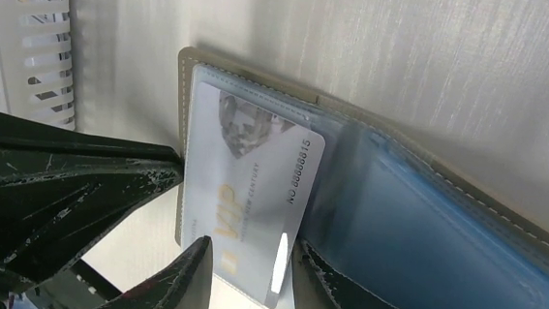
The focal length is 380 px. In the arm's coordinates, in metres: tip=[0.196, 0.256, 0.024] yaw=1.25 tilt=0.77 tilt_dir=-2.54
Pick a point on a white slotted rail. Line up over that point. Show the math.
White slotted rail: at (34, 35)
Going straight down, the gripper lands at: (258, 240)
Offset right in the image ≈ -0.111 m
Offset up in the image ≈ 0.073 m
Image right, in the arm's axes = (cos(yaw), sin(yaw)) = (cos(1.25), sin(1.25)) = (0.315, 0.949)
Image up, in the arm's axes = (-sin(yaw), cos(yaw)) = (-0.949, 0.315)
Move = offset right * image right + offset up * image up = -0.111 * (0.315, 0.949) + 0.073 * (-0.949, 0.315) = (-0.104, -0.082) m
Target = tip + move = (0.196, 0.256) + (-0.104, -0.082) = (0.092, 0.174) m
Distance to move = sqrt((-0.104)^2 + (-0.082)^2) = 0.132 m
Already lined up (within 0.02 m)? 0.132 >= 0.02, so no
